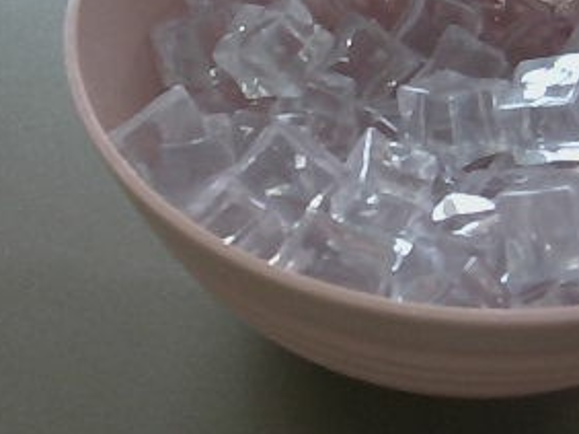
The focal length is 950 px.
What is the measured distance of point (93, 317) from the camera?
0.981 ft

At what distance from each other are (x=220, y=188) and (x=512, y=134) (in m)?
0.078

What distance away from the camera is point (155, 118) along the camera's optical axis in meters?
0.239

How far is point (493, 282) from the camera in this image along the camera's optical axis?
0.736ft

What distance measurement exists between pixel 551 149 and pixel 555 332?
0.277 feet

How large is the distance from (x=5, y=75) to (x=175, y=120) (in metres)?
0.156

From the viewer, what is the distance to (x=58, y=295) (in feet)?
1.002

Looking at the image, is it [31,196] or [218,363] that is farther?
[31,196]

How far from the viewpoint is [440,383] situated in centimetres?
21.3

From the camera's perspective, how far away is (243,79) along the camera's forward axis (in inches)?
10.54

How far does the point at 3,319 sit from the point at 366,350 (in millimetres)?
146

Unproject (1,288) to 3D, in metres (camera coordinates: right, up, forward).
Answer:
(-0.094, -0.023, 0.308)

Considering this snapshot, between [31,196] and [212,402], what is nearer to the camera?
[212,402]

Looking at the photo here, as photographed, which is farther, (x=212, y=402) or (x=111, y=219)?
(x=111, y=219)

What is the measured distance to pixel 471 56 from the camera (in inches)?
11.22

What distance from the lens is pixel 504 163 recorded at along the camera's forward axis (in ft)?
0.833

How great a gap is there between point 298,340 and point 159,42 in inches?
4.33

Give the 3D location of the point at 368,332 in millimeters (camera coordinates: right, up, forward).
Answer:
(16, -23, 191)

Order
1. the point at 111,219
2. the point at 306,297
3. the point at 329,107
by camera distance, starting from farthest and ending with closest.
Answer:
1. the point at 111,219
2. the point at 329,107
3. the point at 306,297

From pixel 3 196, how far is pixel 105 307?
6.4cm

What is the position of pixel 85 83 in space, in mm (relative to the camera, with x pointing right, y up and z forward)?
(-49, 32, 227)

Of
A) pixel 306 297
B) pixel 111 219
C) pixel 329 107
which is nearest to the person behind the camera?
pixel 306 297

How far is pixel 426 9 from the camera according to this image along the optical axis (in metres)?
0.300
